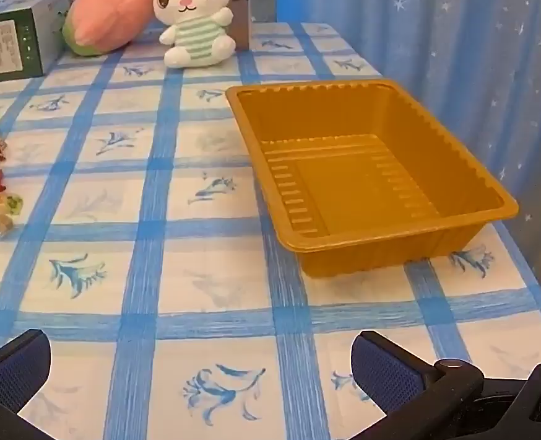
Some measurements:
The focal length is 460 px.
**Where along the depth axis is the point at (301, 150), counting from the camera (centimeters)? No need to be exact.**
53 cm

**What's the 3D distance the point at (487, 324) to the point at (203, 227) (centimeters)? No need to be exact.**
27 cm

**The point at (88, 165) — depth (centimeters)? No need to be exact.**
50 cm

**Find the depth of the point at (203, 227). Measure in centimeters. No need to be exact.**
43 cm

